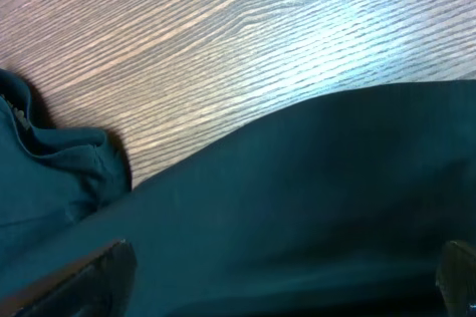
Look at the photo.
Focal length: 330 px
**how far forward must the claw go to be level with the cloth at 296,223
No need to be exact.**
Roughly 11 centimeters ahead of the tips.

